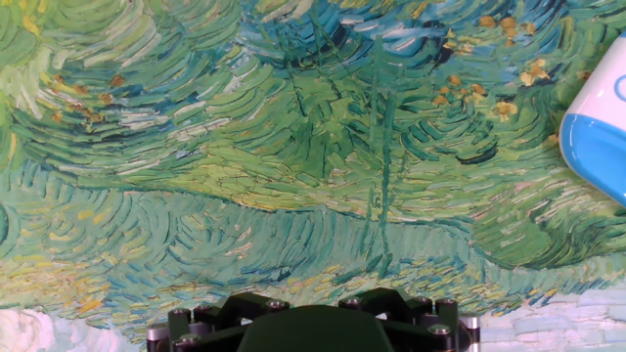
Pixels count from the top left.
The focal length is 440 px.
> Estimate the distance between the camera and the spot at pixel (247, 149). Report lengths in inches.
Maybe 17.3 inches.
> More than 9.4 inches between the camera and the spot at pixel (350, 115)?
Yes
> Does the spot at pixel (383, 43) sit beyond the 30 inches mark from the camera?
No
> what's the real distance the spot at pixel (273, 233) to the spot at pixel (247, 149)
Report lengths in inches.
About 3.5 inches, straight-line.
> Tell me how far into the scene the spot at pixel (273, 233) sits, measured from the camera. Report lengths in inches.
I'd say 17.4 inches.
